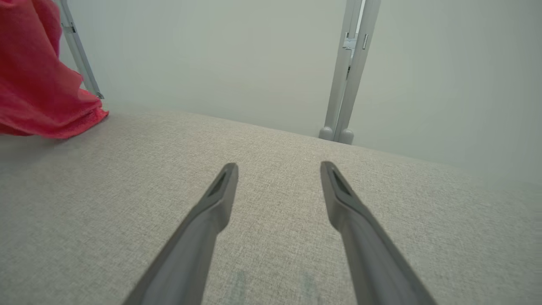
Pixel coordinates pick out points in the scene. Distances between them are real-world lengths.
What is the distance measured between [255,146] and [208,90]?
1.563 feet

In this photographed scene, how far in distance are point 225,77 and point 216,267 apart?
598 millimetres

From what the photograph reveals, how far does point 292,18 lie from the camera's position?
51.9cm

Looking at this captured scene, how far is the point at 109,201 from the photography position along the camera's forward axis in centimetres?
20.3

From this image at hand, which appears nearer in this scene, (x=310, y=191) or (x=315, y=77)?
(x=310, y=191)

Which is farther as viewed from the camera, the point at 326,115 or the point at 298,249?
the point at 326,115

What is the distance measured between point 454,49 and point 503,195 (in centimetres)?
38.7

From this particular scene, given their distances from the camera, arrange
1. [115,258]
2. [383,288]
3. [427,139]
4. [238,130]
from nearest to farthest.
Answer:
1. [383,288]
2. [115,258]
3. [238,130]
4. [427,139]

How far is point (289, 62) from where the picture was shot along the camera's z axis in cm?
57.9

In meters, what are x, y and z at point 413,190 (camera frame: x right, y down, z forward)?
(0.161, 0.044, 0.230)

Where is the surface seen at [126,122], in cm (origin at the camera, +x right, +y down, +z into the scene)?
(-24.1, -4.9, 34.7)

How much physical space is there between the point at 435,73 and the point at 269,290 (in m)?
0.601

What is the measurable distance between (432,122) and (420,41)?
21.2 centimetres

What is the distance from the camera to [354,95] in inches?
22.69

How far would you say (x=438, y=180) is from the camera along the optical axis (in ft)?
0.812

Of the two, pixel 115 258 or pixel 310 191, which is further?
pixel 310 191

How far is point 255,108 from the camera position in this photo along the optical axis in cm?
68.0

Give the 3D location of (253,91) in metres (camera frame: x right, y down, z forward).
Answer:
(-0.050, -0.188, 0.652)

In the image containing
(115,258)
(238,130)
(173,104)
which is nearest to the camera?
(115,258)

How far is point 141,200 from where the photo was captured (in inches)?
8.04

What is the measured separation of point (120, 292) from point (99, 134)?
0.262 meters

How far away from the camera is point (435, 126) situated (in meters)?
0.549

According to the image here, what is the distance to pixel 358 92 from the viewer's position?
57.2cm
